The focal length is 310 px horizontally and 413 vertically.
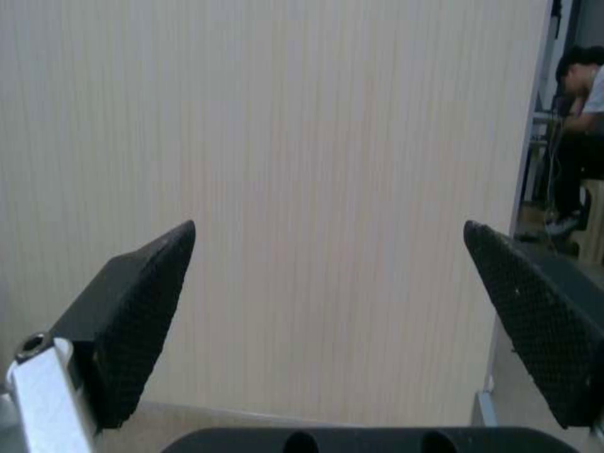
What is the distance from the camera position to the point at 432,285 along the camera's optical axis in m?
0.64

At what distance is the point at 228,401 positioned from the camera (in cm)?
75.0

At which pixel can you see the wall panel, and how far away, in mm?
(314, 156), 604 mm

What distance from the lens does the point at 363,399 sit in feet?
2.35

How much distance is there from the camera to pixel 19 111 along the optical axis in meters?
0.63

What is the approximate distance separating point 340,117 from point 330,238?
18.1 cm

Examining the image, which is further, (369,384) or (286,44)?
(369,384)

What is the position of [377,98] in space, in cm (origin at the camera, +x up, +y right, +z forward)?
(17.8, 13.7, 57.1)

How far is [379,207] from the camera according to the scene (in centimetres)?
61.6

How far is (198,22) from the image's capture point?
1.862 ft

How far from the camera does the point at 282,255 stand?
655mm

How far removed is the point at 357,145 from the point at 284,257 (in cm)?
22.8

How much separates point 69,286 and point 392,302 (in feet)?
2.42

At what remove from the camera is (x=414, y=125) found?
576 millimetres

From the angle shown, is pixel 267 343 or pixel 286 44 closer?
pixel 286 44

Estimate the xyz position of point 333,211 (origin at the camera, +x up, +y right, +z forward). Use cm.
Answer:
(2.3, 6.1, 62.5)

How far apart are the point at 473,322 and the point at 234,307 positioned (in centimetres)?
51.9
